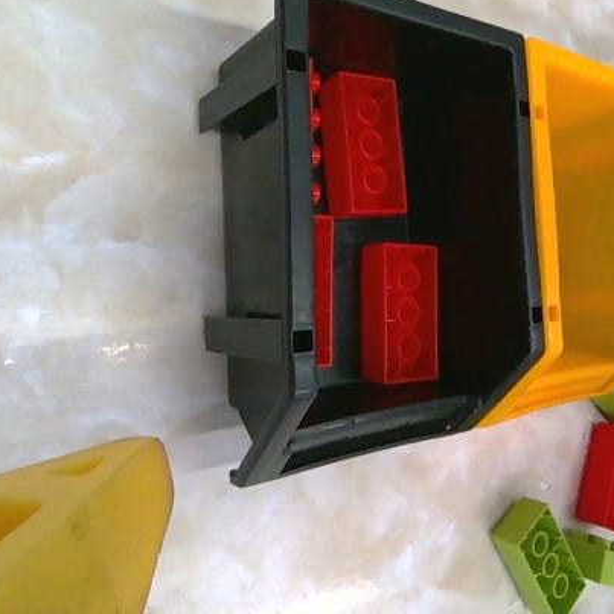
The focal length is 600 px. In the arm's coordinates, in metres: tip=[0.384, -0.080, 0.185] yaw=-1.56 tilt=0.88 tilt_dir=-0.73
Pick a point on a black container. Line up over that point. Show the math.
Black container: pixel (456, 66)
Where the gripper would land: (113, 395)
Gap right in the image ≈ 0.116 m
Gap up in the image ≈ 0.142 m
Image right, in the arm's axes = (cos(yaw), sin(yaw)) = (cos(-1.56), sin(-1.56)) = (0.011, -1.000)
Image up, in the arm's axes = (-sin(yaw), cos(yaw)) = (1.000, 0.011)
Move = gap right · image right + gap up · image up = 0.116 · (0.011, -1.000) + 0.142 · (1.000, 0.011) = (0.143, -0.114) m
New position = tip + move = (0.384, -0.080) + (0.143, -0.114) = (0.527, -0.194) m
Length of the move = √(0.143² + (-0.114)²) = 0.183 m
Already lined up (within 0.02 m)? 0.183 ≥ 0.02, so no
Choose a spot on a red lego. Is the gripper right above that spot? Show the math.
Red lego: pixel (398, 325)
Where the gripper would land: (113, 395)
Gap right in the image ≈ 0.113 m
Gap up in the image ≈ 0.029 m
Image right, in the arm's axes = (cos(yaw), sin(yaw)) = (cos(-1.56), sin(-1.56)) = (0.011, -1.000)
Image up, in the arm's axes = (-sin(yaw), cos(yaw)) = (1.000, 0.011)
Move = gap right · image right + gap up · image up = 0.113 · (0.011, -1.000) + 0.029 · (1.000, 0.011) = (0.030, -0.113) m
New position = tip + move = (0.384, -0.080) + (0.030, -0.113) = (0.414, -0.193) m
Length of the move = √(0.030² + (-0.113)²) = 0.117 m
Lined up (within 0.02 m)? 0.117 ≥ 0.02, so no
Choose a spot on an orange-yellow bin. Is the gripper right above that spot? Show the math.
Orange-yellow bin: pixel (601, 142)
Where the gripper would land: (113, 395)
Gap right in the image ≈ 0.249 m
Gap up in the image ≈ 0.139 m
Image right, in the arm's axes = (cos(yaw), sin(yaw)) = (cos(-1.56), sin(-1.56)) = (0.011, -1.000)
Image up, in the arm's axes = (-sin(yaw), cos(yaw)) = (1.000, 0.011)
Move = gap right · image right + gap up · image up = 0.249 · (0.011, -1.000) + 0.139 · (1.000, 0.011) = (0.142, -0.247) m
New position = tip + move = (0.384, -0.080) + (0.142, -0.247) = (0.526, -0.327) m
Length of the move = √(0.142² + (-0.247)²) = 0.285 m
Lined up (within 0.02 m)? 0.285 ≥ 0.02, so no
